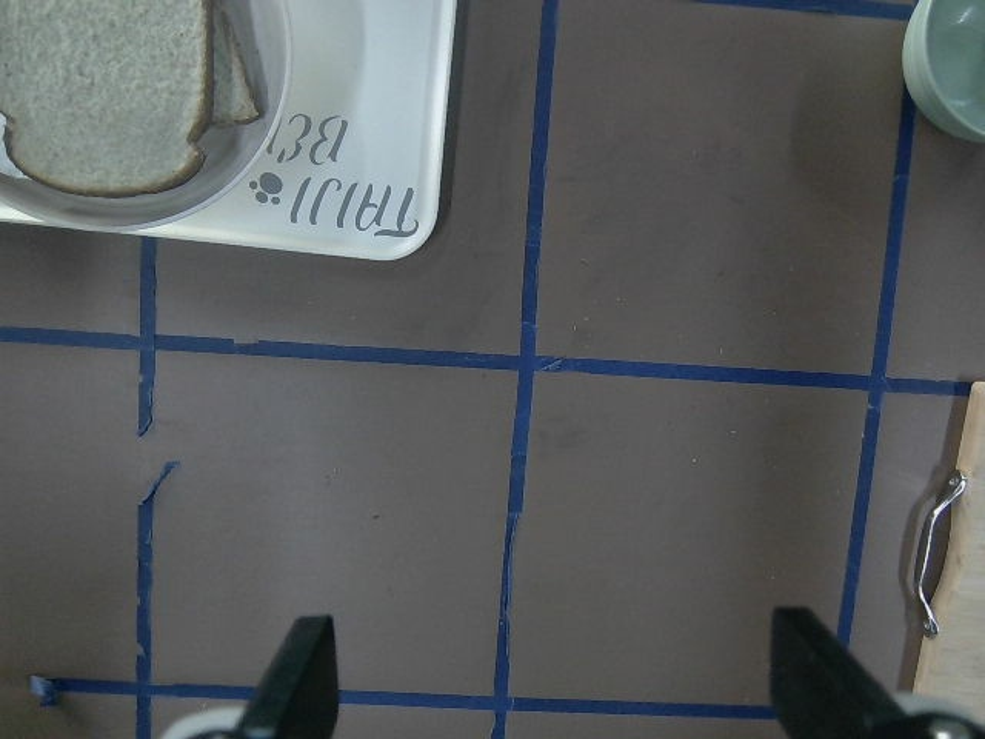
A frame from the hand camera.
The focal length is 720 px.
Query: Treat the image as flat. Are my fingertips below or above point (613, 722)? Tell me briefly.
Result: The fingertips appear above point (613, 722) in the image.
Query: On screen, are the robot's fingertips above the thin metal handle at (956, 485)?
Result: No.
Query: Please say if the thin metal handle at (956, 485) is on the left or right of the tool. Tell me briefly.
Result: I'm going with right.
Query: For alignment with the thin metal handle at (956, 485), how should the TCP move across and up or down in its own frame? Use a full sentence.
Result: It's 30.0 cm right and 5.7 cm down in the gripper's frame.
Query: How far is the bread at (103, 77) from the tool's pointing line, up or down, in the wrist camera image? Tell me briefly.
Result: Nudge it 18.4 cm up.
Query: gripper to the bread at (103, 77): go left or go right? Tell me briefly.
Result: Left, no doubt.
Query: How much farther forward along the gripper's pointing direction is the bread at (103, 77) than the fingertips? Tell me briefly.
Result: Looks like 22.8 cm.
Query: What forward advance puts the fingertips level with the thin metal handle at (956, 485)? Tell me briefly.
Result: 32.1 cm from the fingertips.
